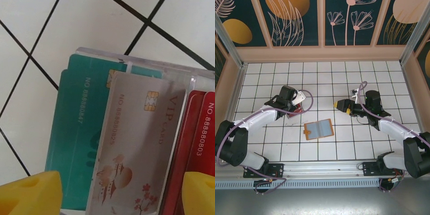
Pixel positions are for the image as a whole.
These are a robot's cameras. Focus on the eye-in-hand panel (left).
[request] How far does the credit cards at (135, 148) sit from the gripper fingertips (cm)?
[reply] about 4cm
